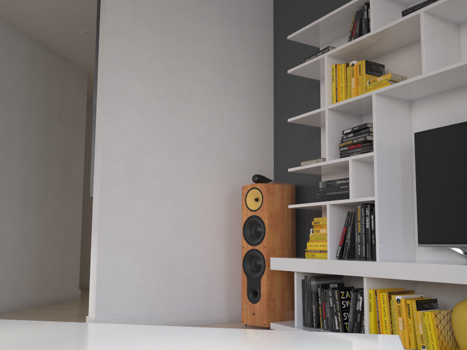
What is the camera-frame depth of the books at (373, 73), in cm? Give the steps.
Edges: (364, 60), (364, 93)
Real size parallel to the image plane ~ 20.3 cm
Size in pixels = 93 - 60 = 33 px
Focal length ~ 520 px
Distance = focal length * real size / size in pixels = 520 * 20.3 / 33 = 319.9 cm
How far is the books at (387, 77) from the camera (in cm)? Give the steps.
Edges: (367, 80), (406, 76)
Real size parallel to the image plane ~ 23.0 cm
Size in pixels = sqrt((406 - 367)**2 + (80 - 76)**2) = 39 px
Distance = focal length * real size / size in pixels = 520 * 23.0 / 39 = 306.7 cm
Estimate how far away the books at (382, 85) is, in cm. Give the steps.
Edges: (366, 89), (400, 80)
Real size parallel to the image plane ~ 20.7 cm
Size in pixels = sqrt((400 - 366)**2 + (89 - 80)**2) = 35 px
Distance = focal length * real size / size in pixels = 520 * 20.7 / 35 = 307.5 cm
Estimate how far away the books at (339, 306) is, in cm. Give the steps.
Edges: (340, 287), (335, 331)
Real size parallel to the image plane ~ 26.6 cm
Size in pixels = sqrt((340 - 335)**2 + (331 - 287)**2) = 44 px
Distance = focal length * real size / size in pixels = 520 * 26.6 / 44 = 314.4 cm
